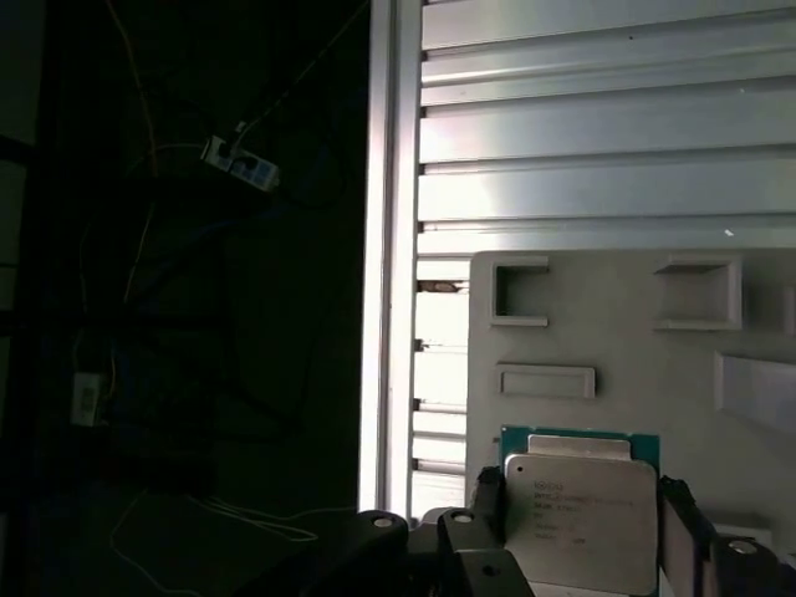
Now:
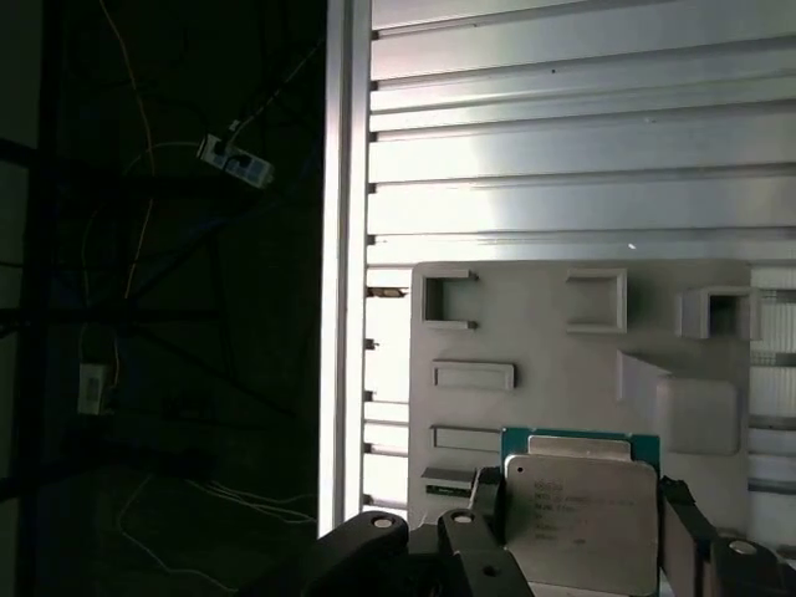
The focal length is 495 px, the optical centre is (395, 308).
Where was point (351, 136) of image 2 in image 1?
[398, 110]
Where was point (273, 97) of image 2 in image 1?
[281, 98]
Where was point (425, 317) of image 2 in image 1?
[496, 312]
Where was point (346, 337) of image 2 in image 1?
[390, 338]
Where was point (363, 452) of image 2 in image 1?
[411, 468]
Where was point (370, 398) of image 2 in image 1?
[418, 407]
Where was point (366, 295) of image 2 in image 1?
[415, 289]
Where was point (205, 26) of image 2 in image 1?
[212, 26]
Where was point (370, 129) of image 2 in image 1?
[420, 104]
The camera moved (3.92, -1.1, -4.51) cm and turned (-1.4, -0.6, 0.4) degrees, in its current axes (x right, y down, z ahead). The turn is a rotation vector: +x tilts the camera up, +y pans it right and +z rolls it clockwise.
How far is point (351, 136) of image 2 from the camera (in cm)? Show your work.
In image 1: (398, 110)
Lens distortion: small
With the camera's turn undone = (398, 110) rotated by (1.4, 0.6, -0.4) degrees = (402, 96)
Parallax in x = 402 - 351 = 51 px
Pixels from centre = 402 - 395 = 7 px
Depth = (focal length · move right - pixels from centre · move ahead) / parallax = (495 · 3.92 - 7 · (-4.51)) / 51 = (1940.4 - (-31.57)) / 51 = 1971.97 / 51 = 38.7 cm
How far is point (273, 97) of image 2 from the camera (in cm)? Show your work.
In image 1: (281, 98)
Lens distortion: small
With the camera's turn undone = (281, 98) rotated by (1.4, 0.6, -0.4) degrees = (284, 85)
Parallax in y = 85 - 97 = -12 px
Pixels from centre = 85 - 308 = -223 px
Depth = (focal length · move down - pixels from centre · move ahead) / parallax = (495 · (-1.1) - (-223) · (-4.51)) / (-12) = (-544.5 - 1005.73) / (-12) = -1550.23 / (-12) = 129.2 cm
